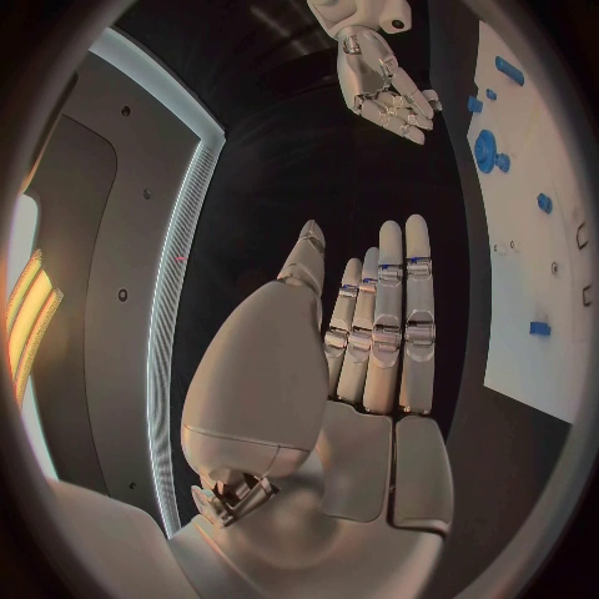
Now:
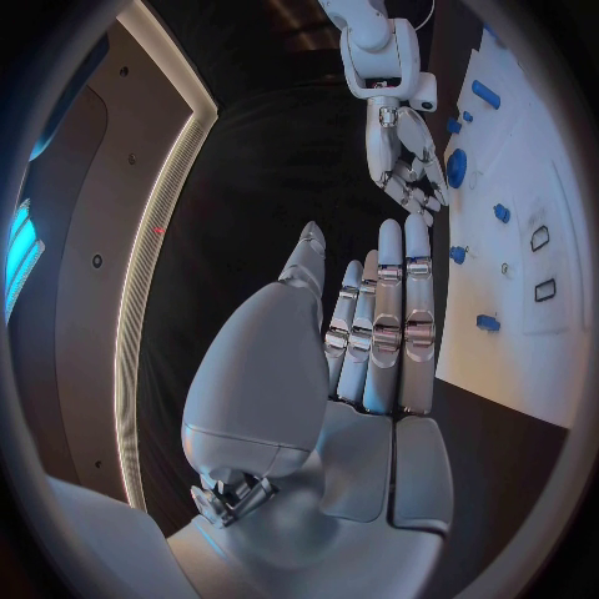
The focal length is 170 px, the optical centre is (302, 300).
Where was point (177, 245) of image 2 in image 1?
[200, 271]
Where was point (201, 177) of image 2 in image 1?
[217, 201]
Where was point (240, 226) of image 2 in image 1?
[261, 245]
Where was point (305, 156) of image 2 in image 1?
[318, 163]
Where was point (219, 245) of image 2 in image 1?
[241, 266]
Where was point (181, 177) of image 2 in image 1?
[197, 204]
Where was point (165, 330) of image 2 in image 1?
[194, 355]
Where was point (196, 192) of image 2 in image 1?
[213, 217]
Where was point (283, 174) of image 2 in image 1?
[299, 184]
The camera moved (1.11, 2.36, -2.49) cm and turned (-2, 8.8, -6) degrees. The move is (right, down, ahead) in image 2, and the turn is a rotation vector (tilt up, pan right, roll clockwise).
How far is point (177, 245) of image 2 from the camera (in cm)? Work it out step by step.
Same point in image 1: (200, 271)
Lens distortion: too large to triangulate
Estimated depth ≈ 90.8 cm
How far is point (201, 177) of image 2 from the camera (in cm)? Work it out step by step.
Same point in image 1: (217, 201)
Lens distortion: too large to triangulate
Estimated depth ≈ 94.2 cm
